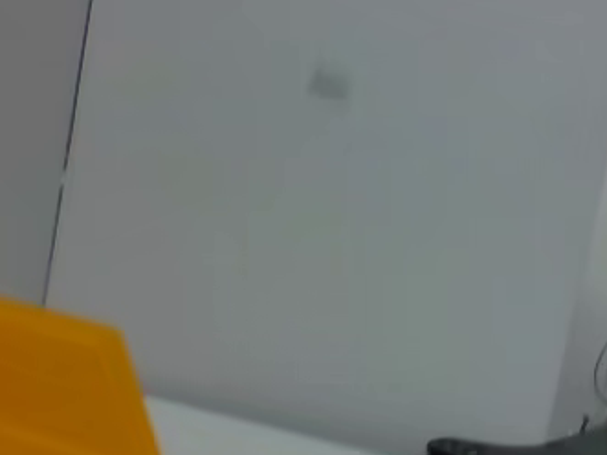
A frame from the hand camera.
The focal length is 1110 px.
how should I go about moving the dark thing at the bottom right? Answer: Get a clearer view first, it's mostly out of frame.
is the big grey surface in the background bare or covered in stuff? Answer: It's mostly bare, with just a faint dark smudge near the top.
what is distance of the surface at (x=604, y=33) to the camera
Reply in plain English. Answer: In this image, the depth of the surface at (x=604, y=33) is roughly 81.8 cm.
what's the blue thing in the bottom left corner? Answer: It's orange, not blue; can't tell what it is.
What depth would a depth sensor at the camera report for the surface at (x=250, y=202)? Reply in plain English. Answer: The surface at (x=250, y=202) lies at roughly 85.7 cm from the camera.
